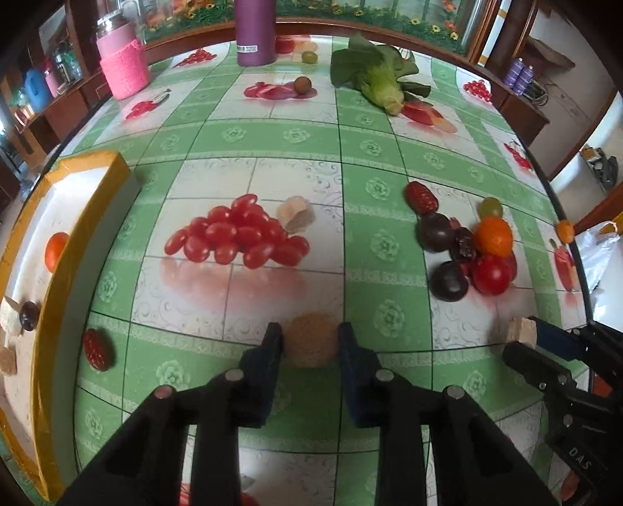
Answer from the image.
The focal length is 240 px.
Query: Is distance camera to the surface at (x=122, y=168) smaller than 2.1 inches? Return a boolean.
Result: False
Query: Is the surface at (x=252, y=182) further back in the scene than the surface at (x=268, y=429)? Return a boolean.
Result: True
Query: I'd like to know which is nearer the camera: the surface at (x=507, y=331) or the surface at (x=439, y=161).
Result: surface at (x=507, y=331)
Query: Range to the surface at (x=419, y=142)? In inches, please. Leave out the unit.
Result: 8.1
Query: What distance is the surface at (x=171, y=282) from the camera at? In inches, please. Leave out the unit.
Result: 5.2
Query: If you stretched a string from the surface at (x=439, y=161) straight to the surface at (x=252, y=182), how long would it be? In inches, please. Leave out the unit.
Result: 7.1
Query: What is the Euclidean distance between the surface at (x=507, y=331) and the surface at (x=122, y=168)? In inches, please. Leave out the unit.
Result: 12.6
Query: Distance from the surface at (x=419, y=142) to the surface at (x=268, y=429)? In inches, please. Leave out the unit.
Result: 10.8
